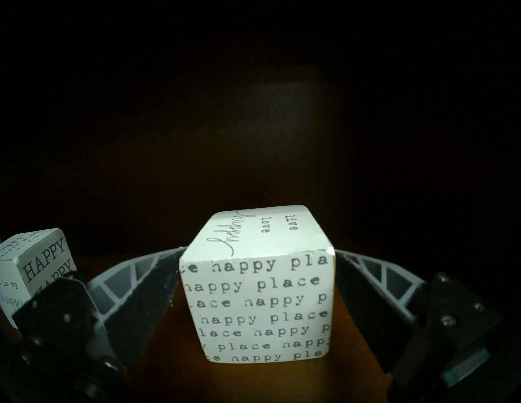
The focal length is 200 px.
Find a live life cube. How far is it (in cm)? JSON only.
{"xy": [257, 268], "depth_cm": 8.9}
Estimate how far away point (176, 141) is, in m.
0.279
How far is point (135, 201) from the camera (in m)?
0.298
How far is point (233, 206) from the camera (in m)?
0.301
